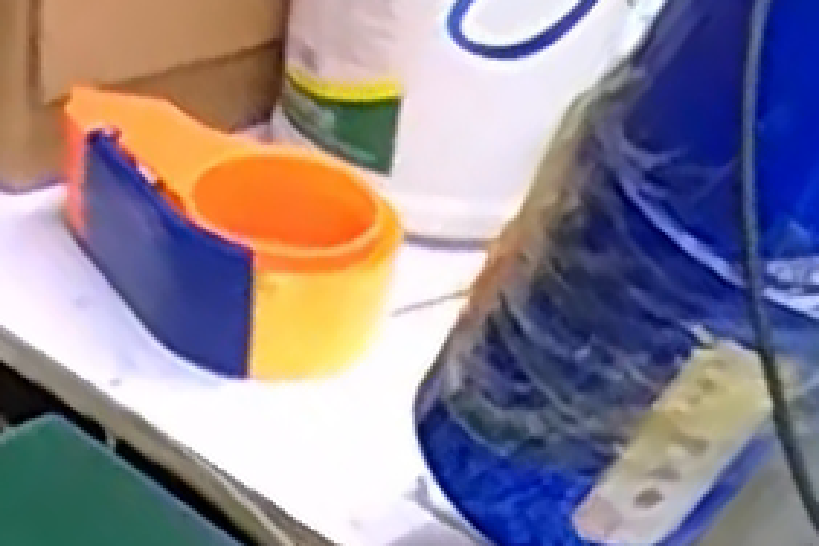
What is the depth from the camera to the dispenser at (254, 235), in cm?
72.6
